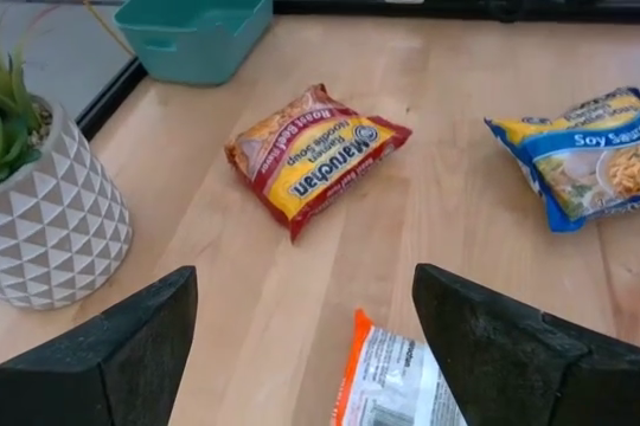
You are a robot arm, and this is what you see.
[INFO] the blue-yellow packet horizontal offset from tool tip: right by 21.7 cm
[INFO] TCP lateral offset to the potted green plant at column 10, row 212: left by 16.6 cm
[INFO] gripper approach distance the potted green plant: 11.4 cm
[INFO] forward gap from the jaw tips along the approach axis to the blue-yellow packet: 18.6 cm
